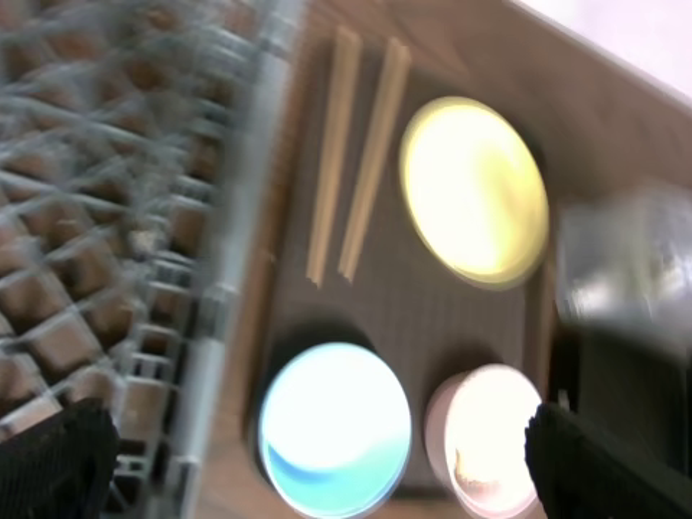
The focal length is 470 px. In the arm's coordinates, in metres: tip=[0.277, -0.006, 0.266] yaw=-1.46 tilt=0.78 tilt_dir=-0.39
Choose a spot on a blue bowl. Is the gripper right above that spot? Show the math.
Blue bowl: pixel (335, 417)
Spot straight below the gripper: (154, 376)
Offset right in the image ~ 0.145 m
Offset up in the image ~ -0.033 m
Image right, in the arm's axes = (cos(yaw), sin(yaw)) = (cos(-1.46), sin(-1.46)) = (0.111, -0.994)
Image up, in the arm's axes = (-sin(yaw), cos(yaw)) = (0.994, 0.111)
Move = offset right * image right + offset up * image up = 0.145 * (0.111, -0.994) + (-0.033) * (0.994, 0.111) = (-0.017, -0.148) m
Goal = tip + move = (0.277, -0.006) + (-0.017, -0.148) = (0.260, -0.154) m
Distance to move = sqrt((-0.017)**2 + (-0.148)**2) = 0.149 m
Lined up (within 0.02 m)? 0.149 >= 0.02, so no
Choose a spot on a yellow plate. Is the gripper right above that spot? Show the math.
Yellow plate: pixel (472, 186)
Spot straight below the gripper: (154, 376)
Offset right in the image ~ 0.302 m
Offset up in the image ~ 0.193 m
Image right, in the arm's axes = (cos(yaw), sin(yaw)) = (cos(-1.46), sin(-1.46)) = (0.111, -0.994)
Image up, in the arm's axes = (-sin(yaw), cos(yaw)) = (0.994, 0.111)
Move = offset right * image right + offset up * image up = 0.302 * (0.111, -0.994) + 0.193 * (0.994, 0.111) = (0.225, -0.279) m
Goal = tip + move = (0.277, -0.006) + (0.225, -0.279) = (0.502, -0.285) m
Distance to move = sqrt(0.225**2 + (-0.279)**2) = 0.358 m
Lined up (within 0.02 m)? 0.358 >= 0.02, so no
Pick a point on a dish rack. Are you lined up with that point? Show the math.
Dish rack: pixel (65, 120)
Spot straight below the gripper: (154, 376)
Offset right in the image ~ -0.075 m
Offset up in the image ~ 0.174 m
Image right, in the arm's axes = (cos(yaw), sin(yaw)) = (cos(-1.46), sin(-1.46)) = (0.111, -0.994)
Image up, in the arm's axes = (-sin(yaw), cos(yaw)) = (0.994, 0.111)
Move = offset right * image right + offset up * image up = -0.075 * (0.111, -0.994) + 0.174 * (0.994, 0.111) = (0.165, 0.094) m
Goal = tip + move = (0.277, -0.006) + (0.165, 0.094) = (0.442, 0.088) m
Distance to move = sqrt(0.165**2 + 0.094**2) = 0.190 m
Lined up (within 0.02 m)? 0.190 >= 0.02, so no
